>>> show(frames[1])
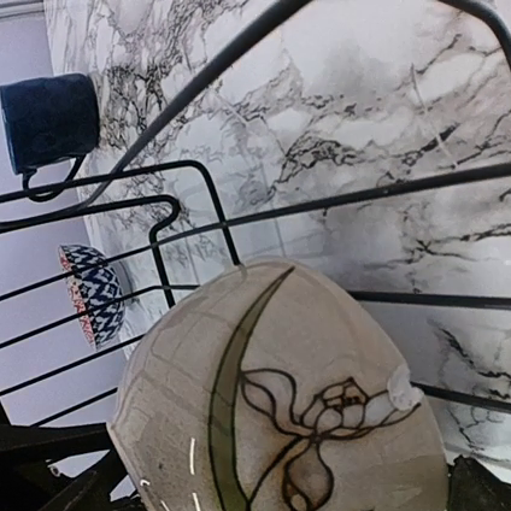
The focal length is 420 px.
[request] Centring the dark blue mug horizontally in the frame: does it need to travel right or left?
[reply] right
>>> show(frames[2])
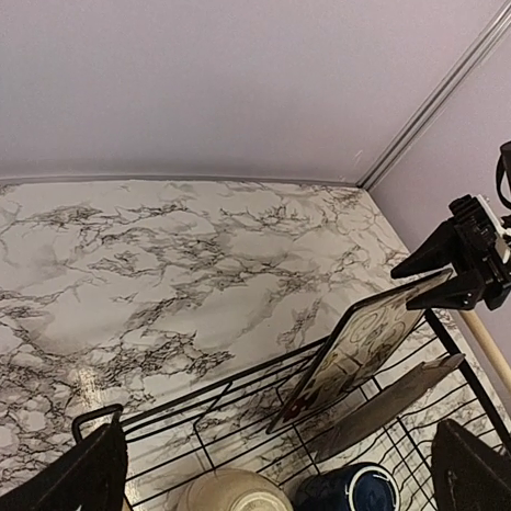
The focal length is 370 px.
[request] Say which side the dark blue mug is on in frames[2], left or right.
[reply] right
